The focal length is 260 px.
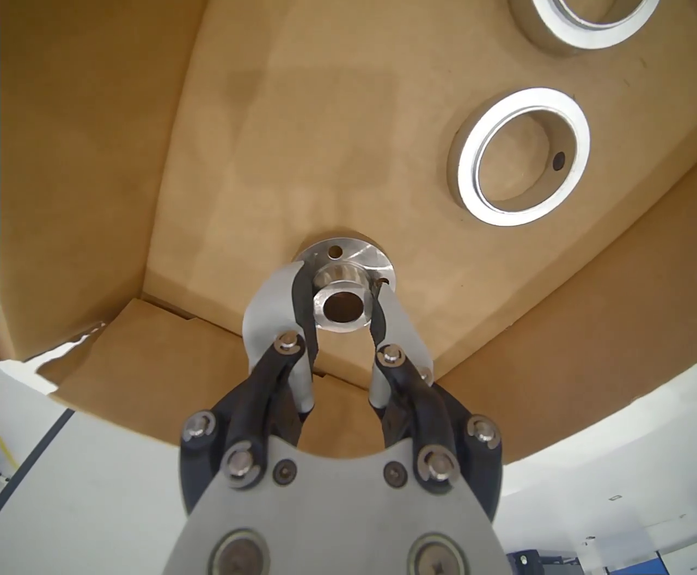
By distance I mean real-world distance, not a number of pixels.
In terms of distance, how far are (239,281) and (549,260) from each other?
0.164 m

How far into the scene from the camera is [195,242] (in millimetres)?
136

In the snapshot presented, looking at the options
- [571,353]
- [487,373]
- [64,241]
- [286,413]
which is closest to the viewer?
[286,413]

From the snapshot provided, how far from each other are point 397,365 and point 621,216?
13.2 cm

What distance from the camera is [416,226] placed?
122mm

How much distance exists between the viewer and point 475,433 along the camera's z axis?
0.071m

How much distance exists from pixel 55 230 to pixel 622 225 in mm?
246

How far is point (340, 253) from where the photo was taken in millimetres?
127

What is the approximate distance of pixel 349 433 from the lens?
0.511 ft

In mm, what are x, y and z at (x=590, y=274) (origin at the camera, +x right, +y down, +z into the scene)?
(127, -9, 125)

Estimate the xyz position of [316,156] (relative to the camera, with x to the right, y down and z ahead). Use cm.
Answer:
(-1.0, -5.7, 10.9)

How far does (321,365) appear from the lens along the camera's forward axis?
0.179 metres

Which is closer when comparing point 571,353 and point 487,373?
point 571,353

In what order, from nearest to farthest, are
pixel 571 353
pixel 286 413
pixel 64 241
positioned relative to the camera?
pixel 286 413 → pixel 64 241 → pixel 571 353

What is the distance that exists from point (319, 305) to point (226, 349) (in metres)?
0.079

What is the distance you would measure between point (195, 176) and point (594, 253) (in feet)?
0.649

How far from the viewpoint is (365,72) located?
9.2 centimetres

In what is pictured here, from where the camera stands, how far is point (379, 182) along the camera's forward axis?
11.3 centimetres

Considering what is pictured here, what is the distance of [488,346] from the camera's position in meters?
0.161

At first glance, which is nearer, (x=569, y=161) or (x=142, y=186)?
(x=569, y=161)

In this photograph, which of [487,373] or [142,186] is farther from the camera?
[487,373]

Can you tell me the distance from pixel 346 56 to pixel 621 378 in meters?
0.169

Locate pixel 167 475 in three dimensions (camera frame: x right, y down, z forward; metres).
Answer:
(-0.295, 0.315, 0.421)
